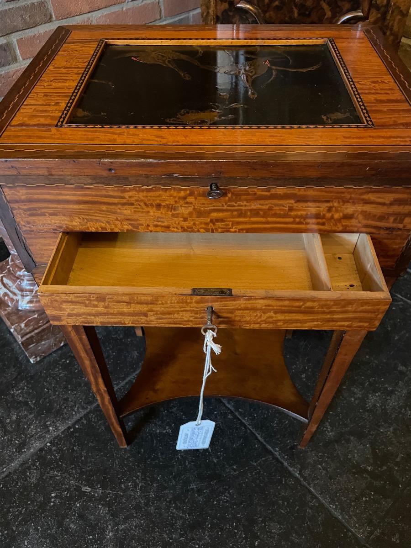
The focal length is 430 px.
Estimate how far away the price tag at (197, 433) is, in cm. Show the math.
Endpoints: (178, 435), (212, 435)
Real span ≈ 7.1 cm
Span in pixels = 212 - 178 = 34 px
Distance from the camera = focal length × real span / span in pixels = 430 × 7.1 / 34 = 89.8 cm
